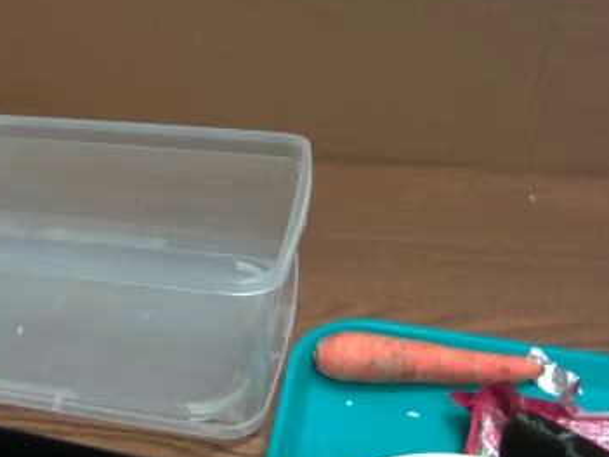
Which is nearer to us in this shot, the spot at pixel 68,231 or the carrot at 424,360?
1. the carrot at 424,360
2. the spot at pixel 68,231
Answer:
1
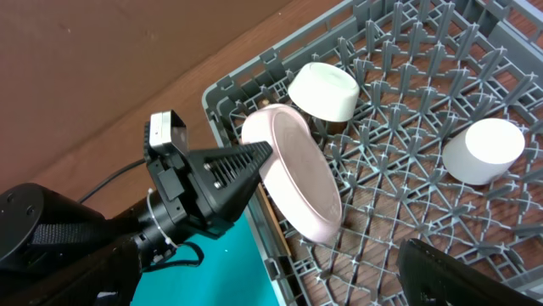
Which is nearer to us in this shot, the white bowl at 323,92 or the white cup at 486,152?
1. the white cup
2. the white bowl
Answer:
1
